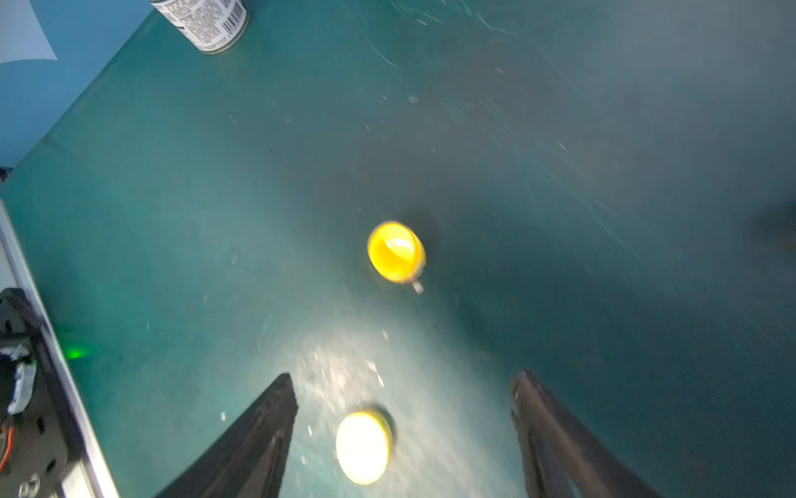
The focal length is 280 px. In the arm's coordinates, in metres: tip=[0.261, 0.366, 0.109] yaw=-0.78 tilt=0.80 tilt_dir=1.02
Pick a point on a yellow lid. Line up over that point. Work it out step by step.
Yellow lid: pixel (396, 253)
Going straight down, the gripper lands at: (433, 362)
Error right in the picture ≈ -0.017 m
Error up in the picture ≈ 0.062 m
Picture right, in the arm's axes = (cos(yaw), sin(yaw)) = (cos(-0.78), sin(-0.78)) = (0.711, -0.703)
Picture up, in the arm's axes = (-sin(yaw), cos(yaw)) = (0.703, 0.711)
Move = error right × picture right + error up × picture up = -0.017 × (0.711, -0.703) + 0.062 × (0.703, 0.711) = (0.031, 0.056) m
Goal = tip + move = (0.261, 0.366) + (0.031, 0.056) = (0.292, 0.422) m
Length of the move = √(0.031² + 0.056²) = 0.064 m
Already lined up (within 0.02 m)? 0.064 ≥ 0.02, so no
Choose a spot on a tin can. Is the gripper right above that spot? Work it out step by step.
Tin can: pixel (211, 21)
Going straight down, the gripper lands at: (433, 362)
Error right in the picture ≈ -0.221 m
Error up in the picture ≈ 0.306 m
Picture right, in the arm's axes = (cos(yaw), sin(yaw)) = (cos(-0.78), sin(-0.78)) = (0.711, -0.703)
Picture up, in the arm's axes = (-sin(yaw), cos(yaw)) = (0.703, 0.711)
Move = error right × picture right + error up × picture up = -0.221 × (0.711, -0.703) + 0.306 × (0.703, 0.711) = (0.058, 0.373) m
Goal = tip + move = (0.261, 0.366) + (0.058, 0.373) = (0.319, 0.739) m
Length of the move = √(0.058² + 0.373²) = 0.377 m
Lined up (within 0.02 m)? 0.377 ≥ 0.02, so no
